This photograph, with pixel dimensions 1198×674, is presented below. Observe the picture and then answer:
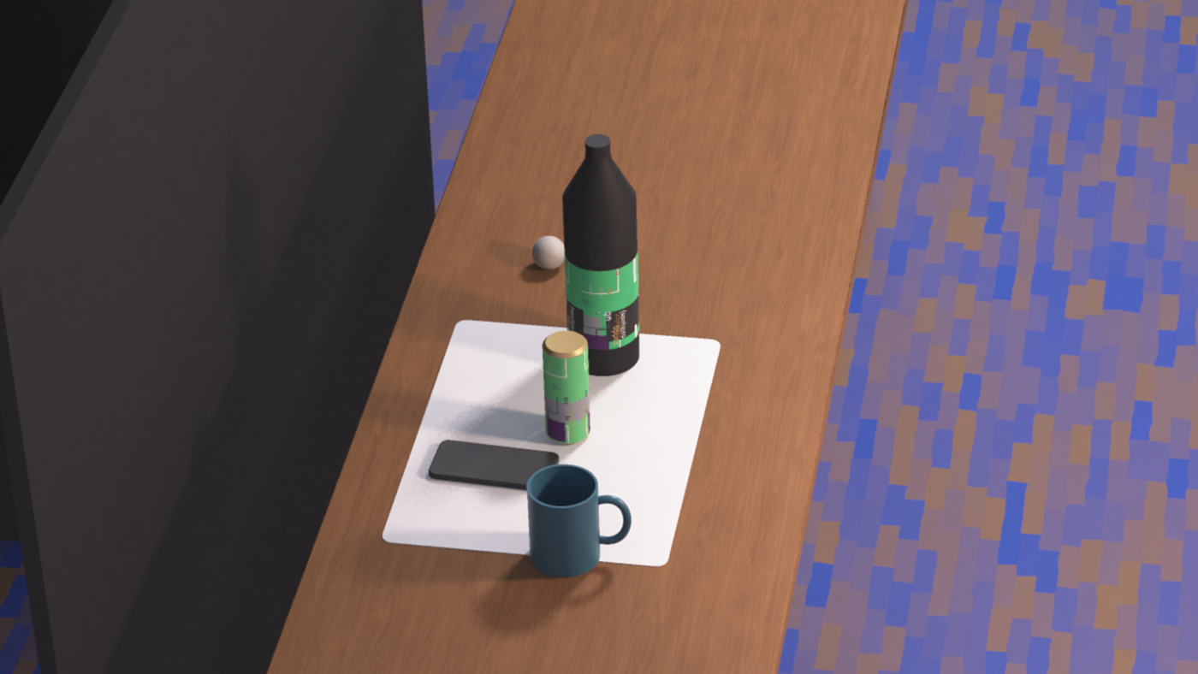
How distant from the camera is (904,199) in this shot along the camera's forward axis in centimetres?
603.5

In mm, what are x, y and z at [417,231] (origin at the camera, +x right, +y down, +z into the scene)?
(-287, -167, 5639)

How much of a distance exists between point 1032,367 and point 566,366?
1639 mm

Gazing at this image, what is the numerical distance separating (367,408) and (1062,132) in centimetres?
221.9

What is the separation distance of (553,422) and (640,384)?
0.16 meters

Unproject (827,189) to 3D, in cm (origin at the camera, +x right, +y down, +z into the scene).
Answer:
(29.9, -19.3, 467.3)

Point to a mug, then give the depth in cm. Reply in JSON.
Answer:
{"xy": [568, 520], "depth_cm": 398.9}

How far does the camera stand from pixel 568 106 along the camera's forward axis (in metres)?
4.86

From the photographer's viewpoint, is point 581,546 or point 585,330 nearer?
point 581,546

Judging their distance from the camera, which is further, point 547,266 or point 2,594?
point 2,594

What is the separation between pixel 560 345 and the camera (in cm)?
417.1

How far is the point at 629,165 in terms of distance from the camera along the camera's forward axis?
15.522 ft

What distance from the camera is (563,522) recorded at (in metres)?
3.99

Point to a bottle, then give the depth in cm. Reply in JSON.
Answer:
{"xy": [602, 260], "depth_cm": 424.8}

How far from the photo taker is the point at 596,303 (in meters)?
4.28

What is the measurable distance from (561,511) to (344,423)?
4.241ft

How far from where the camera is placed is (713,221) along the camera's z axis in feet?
15.15

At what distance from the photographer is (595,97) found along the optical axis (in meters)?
4.87

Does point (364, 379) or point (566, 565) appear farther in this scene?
point (364, 379)
